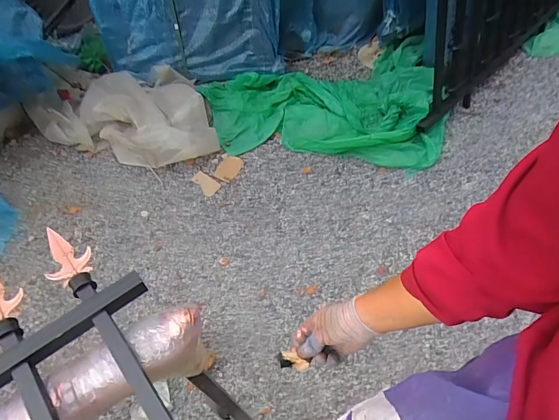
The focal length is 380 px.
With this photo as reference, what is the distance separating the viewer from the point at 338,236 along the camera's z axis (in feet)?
4.748

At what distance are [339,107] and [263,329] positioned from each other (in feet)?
3.319

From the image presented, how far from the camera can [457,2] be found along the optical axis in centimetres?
169.3

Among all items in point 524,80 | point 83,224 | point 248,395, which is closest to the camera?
point 248,395

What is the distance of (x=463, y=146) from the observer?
1.730 meters

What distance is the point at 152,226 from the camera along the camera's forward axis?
56.77 inches

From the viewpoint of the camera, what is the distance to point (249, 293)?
52.31 inches

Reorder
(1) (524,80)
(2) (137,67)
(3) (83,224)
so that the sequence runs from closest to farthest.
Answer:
(3) (83,224) < (2) (137,67) < (1) (524,80)

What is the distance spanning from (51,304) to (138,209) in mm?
435

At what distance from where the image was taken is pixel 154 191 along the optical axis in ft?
4.974

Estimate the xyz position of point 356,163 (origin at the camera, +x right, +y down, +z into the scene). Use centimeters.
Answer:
(33.0, -19.9, 163.5)

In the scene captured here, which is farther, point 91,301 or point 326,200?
point 326,200

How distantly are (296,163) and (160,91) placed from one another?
0.682 metres

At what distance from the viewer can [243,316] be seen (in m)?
1.286

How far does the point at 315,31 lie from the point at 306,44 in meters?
0.093

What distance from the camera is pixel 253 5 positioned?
1.668m

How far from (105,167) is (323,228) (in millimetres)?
935

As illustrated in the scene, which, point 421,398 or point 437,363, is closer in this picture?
point 421,398

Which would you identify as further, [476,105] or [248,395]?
[476,105]

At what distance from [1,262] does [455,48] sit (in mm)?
1997

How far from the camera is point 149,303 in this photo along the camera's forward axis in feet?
4.251

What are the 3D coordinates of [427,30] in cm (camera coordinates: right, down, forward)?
(82.3, -99.6, 210.6)

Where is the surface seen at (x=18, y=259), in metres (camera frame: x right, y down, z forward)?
(-0.940, 0.178, 1.366)
